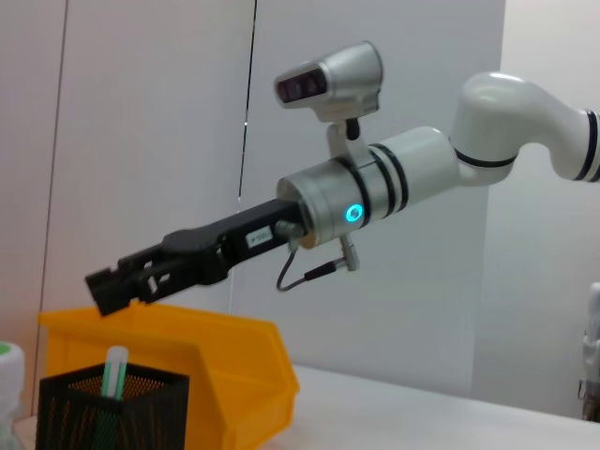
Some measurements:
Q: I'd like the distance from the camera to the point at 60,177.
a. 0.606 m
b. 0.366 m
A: a
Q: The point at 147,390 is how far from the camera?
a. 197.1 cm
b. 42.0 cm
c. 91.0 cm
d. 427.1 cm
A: b
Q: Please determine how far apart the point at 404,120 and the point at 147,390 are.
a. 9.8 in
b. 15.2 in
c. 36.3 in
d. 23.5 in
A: d
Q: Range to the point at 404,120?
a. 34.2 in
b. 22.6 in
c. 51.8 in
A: a
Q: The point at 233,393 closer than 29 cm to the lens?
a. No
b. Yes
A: a
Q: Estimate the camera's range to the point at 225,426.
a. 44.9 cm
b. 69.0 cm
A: a
